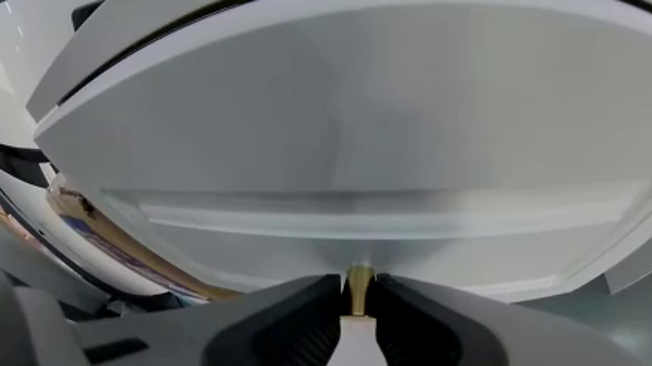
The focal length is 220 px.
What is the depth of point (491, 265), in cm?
9.1
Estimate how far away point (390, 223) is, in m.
0.076
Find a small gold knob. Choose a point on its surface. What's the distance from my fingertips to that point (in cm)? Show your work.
Where the fingertips would meet: at (343, 273), depth ≈ 10.7 cm
Small gold knob: at (359, 292), depth ≈ 8.6 cm
Ahead = object depth - fingertip depth = 8.6 - 10.7 = -2.1 cm
Right of the fingertips ≈ 0.8 cm
Down from the fingertips ≈ -0.2 cm
Straight-line distance = sqrt(ahead^2 + right^2 + down^2) = sqrt((-2.1)^2 + 0.8^2 + (-0.2)^2) = 2.3 cm
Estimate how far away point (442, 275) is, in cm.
10.1
